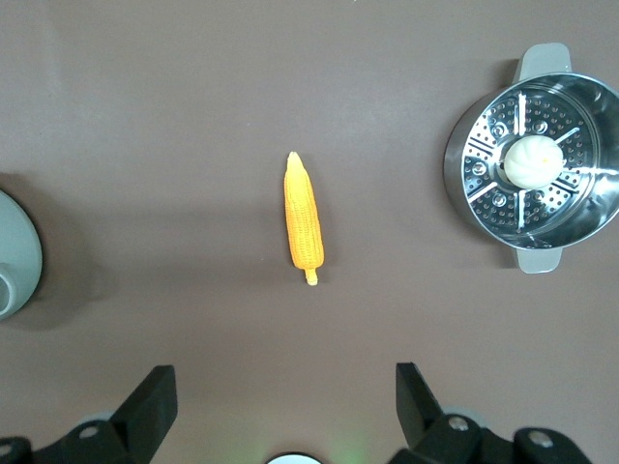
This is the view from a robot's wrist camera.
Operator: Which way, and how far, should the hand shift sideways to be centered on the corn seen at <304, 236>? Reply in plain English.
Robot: 0.3 centimeters right, roughly.
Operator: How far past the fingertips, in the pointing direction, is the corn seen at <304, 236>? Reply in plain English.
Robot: Looks like 40.6 centimeters.
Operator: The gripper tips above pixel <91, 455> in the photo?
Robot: Yes.
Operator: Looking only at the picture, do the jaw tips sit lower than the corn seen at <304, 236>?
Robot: Yes.
